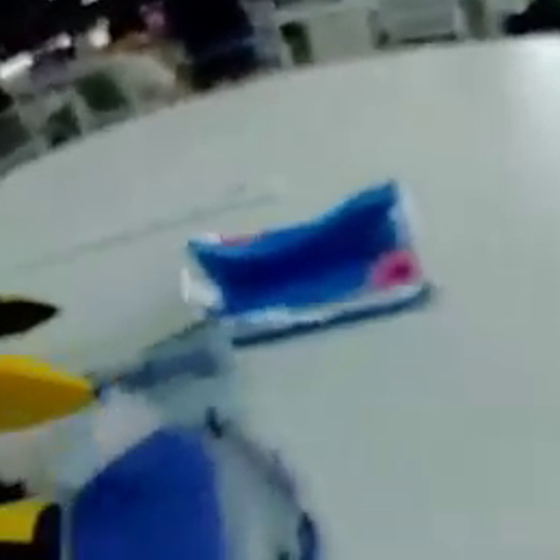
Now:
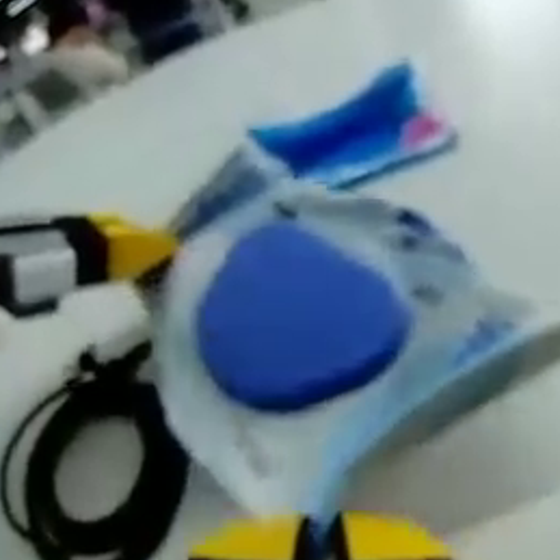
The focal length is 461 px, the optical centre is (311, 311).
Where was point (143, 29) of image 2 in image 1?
[198, 49]
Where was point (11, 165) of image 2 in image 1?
[27, 174]
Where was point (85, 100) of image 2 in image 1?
[130, 111]
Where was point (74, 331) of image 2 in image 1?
out of view
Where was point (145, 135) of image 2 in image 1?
[138, 185]
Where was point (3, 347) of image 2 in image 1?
out of view
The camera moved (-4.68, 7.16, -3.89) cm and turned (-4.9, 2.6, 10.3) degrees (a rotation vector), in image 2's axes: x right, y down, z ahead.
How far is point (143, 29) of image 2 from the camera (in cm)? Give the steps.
Same point in image 1: (198, 49)
Lens distortion: too large to triangulate
Depth ≈ 211.6 cm
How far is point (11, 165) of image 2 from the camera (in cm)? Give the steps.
Same point in image 1: (27, 174)
Lens distortion: too large to triangulate
Depth ≈ 80.7 cm
